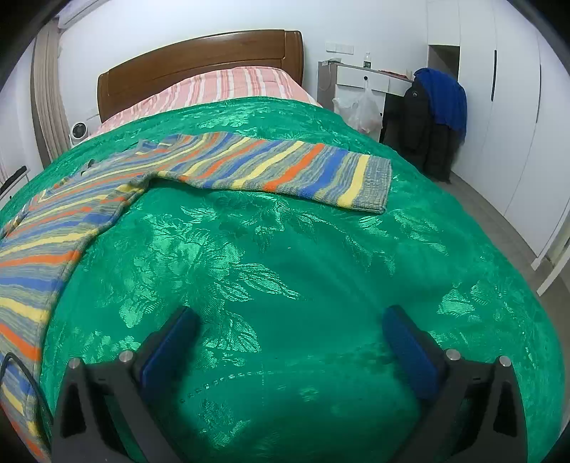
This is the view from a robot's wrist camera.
spatial distance the bedspread near <285, 267> to the point at <328, 315>: 3.5 centimeters
the bedspread near <285, 267> z-depth: 11.5 centimeters
distance camera to the grey cuff near <374, 185>: 17.2 centimeters
